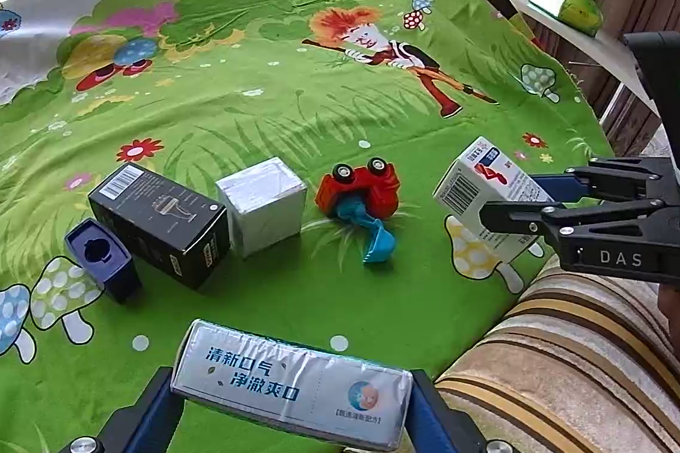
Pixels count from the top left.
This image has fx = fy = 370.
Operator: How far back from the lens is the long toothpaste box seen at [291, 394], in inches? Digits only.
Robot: 4.0
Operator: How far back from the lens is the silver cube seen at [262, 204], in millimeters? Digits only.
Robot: 201
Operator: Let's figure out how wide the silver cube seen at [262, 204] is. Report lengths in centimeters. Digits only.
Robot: 4.7
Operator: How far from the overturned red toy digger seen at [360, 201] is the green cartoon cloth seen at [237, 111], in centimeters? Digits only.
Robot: 16.2
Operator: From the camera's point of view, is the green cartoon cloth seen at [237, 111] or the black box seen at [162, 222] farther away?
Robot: green cartoon cloth
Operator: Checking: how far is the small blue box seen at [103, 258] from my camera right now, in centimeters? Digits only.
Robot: 20.1
